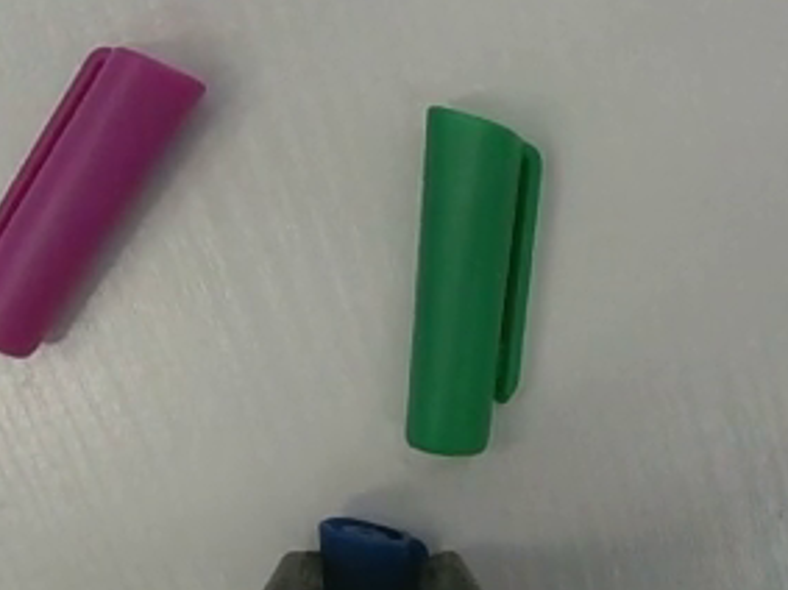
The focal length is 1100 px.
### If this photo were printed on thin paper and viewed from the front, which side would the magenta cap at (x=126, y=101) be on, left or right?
left

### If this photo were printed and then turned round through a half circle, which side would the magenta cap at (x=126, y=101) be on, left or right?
right

